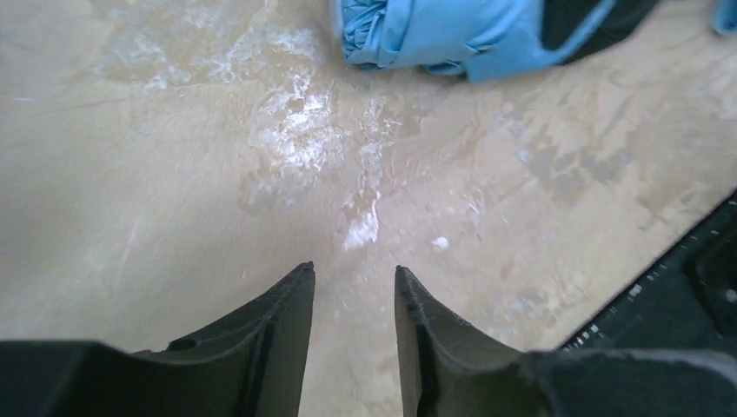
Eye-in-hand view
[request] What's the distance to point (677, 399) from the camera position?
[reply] 3.1 cm
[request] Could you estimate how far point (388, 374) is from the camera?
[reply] 21.1 cm
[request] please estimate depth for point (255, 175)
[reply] 18.5 cm
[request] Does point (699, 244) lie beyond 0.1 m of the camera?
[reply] Yes
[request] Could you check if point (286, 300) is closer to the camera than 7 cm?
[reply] No
